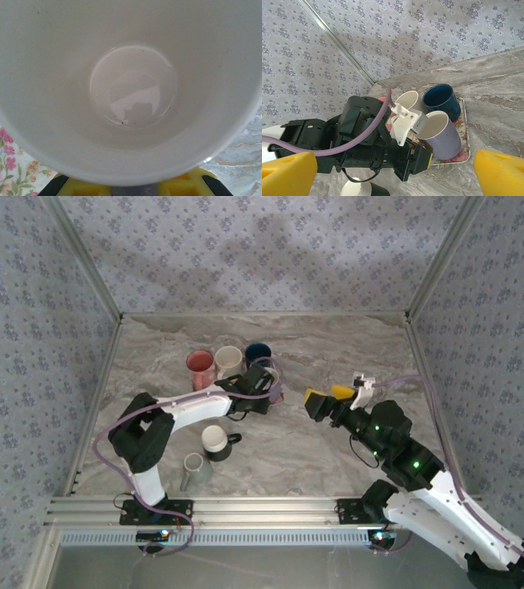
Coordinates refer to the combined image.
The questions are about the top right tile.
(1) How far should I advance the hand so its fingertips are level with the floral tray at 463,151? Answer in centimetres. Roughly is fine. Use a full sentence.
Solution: Ignoring sideways offset, the floral tray at 463,151 is ahead of the fingertips along the gripper's pointing direction by 22 cm.
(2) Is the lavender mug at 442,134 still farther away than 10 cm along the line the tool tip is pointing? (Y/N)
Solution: Y.
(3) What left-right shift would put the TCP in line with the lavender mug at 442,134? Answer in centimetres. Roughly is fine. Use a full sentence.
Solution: I need to move sideways to line up with the lavender mug at 442,134, and the move is 10 cm right.
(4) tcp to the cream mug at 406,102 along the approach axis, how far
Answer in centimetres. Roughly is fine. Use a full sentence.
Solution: The forward offset of the cream mug at 406,102 from the gripper's fingertips along the approach axis is 41 cm.
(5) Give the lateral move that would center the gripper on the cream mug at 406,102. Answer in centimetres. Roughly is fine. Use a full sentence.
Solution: The TCP must translate sideways to align with the cream mug at 406,102, by 4 cm right.
